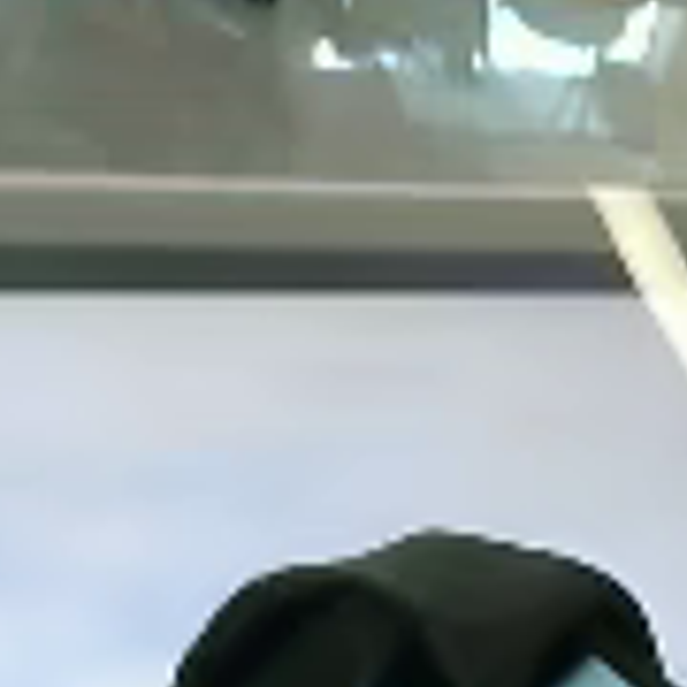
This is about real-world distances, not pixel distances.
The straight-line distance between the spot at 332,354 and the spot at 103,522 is 7.5 inches.
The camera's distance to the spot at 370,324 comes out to 42.5 inches.
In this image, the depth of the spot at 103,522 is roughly 36.3 inches.
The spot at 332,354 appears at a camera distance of 41.4 inches.
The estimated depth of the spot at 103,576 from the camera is 35.1 inches.
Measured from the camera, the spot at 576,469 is 39.4 inches away.
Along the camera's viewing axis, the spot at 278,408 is 39.7 inches out.
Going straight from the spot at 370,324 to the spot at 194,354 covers 4.3 inches.
